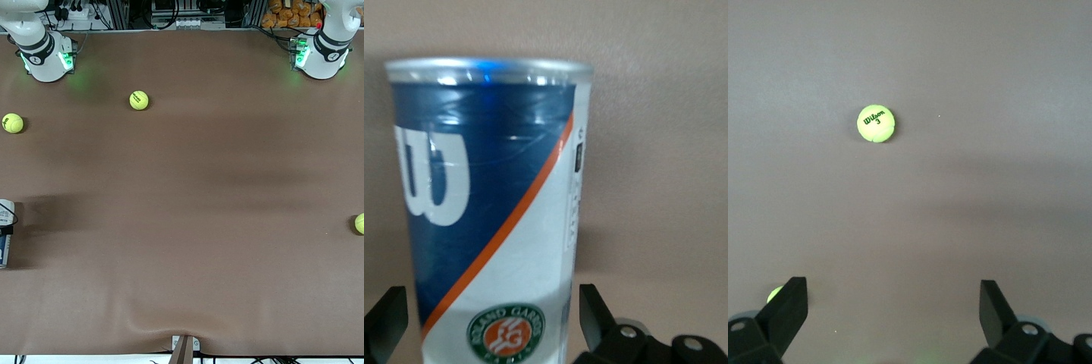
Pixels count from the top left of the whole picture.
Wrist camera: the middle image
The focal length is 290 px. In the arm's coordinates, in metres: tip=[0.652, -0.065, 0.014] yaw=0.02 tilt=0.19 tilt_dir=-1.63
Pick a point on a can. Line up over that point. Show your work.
Can: pixel (496, 227)
Where the gripper would land: (495, 268)
Offset right in the picture ≈ 0.005 m
Offset up in the picture ≈ 0.061 m
Picture right, in the arm's axes = (cos(yaw), sin(yaw)) = (cos(0.02), sin(0.02)) = (1.000, 0.020)
Picture up, in the arm's axes = (-sin(yaw), cos(yaw)) = (-0.020, 1.000)
Move = offset right * picture right + offset up * picture up = 0.005 * (1.000, 0.020) + 0.061 * (-0.020, 1.000) = (0.004, 0.061) m
New position = tip + move = (0.652, -0.065) + (0.004, 0.061) = (0.656, -0.004) m
Length of the move = sqrt(0.004^2 + 0.061^2) = 0.061 m
Already lined up (within 0.02 m)? 0.061 >= 0.02, so no
